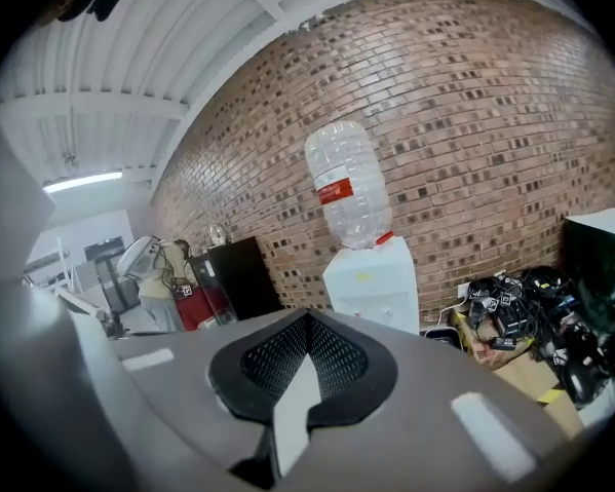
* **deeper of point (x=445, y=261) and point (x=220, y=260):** Point (x=220, y=260)
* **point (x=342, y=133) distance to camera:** 39.9 centimetres
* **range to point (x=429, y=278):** 73.6 centimetres
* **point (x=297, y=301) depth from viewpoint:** 120.8 centimetres
